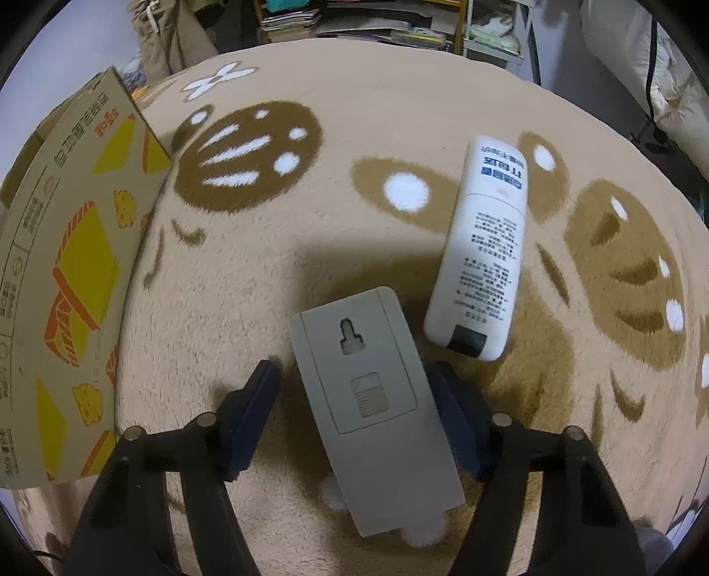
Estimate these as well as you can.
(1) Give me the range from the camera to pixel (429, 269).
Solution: 5.2 inches
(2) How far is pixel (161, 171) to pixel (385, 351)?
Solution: 8.3 inches
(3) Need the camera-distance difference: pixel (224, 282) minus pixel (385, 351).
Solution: 1.0 inches
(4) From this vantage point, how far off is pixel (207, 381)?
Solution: 4.8 inches
